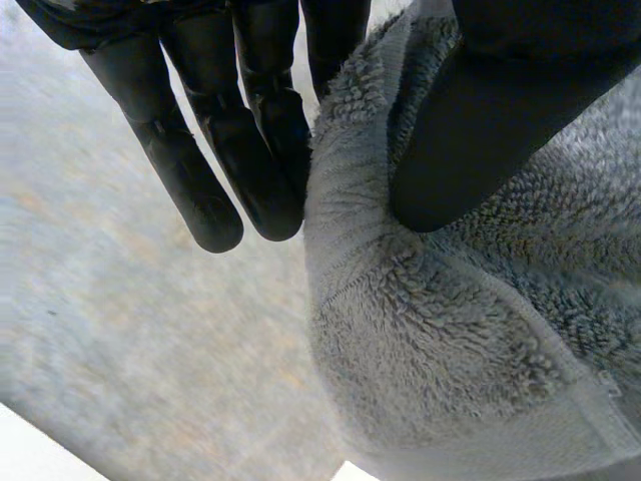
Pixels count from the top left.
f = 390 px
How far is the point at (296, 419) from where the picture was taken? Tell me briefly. 0.592 metres from the camera.
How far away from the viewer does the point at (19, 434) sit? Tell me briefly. 0.487 metres from the camera.
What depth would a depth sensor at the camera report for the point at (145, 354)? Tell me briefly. Roughly 0.554 metres from the viewpoint.
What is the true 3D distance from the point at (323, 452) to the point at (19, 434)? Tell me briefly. About 0.403 metres.
